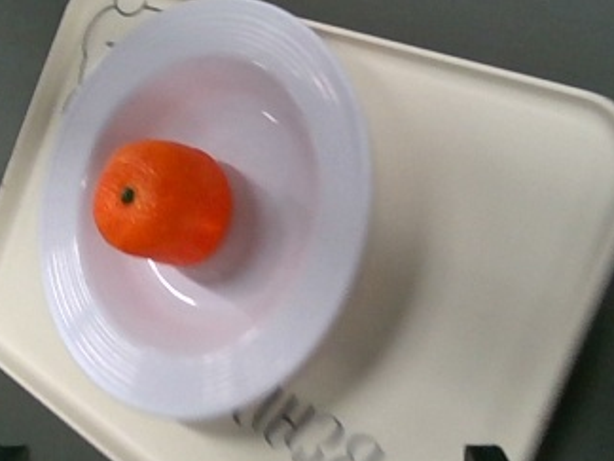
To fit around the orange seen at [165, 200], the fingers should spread 71 mm.
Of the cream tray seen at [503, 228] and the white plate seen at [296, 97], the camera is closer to the cream tray.
